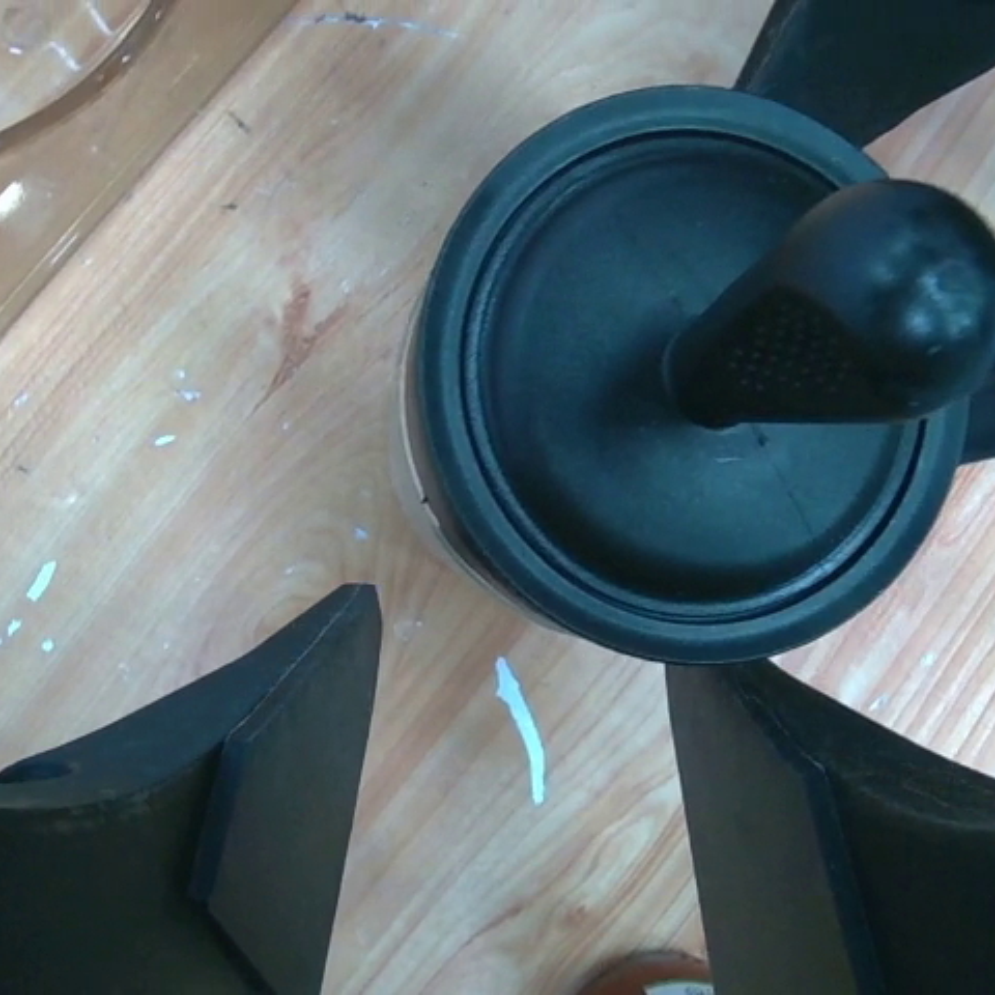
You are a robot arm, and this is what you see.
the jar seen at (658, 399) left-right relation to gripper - right
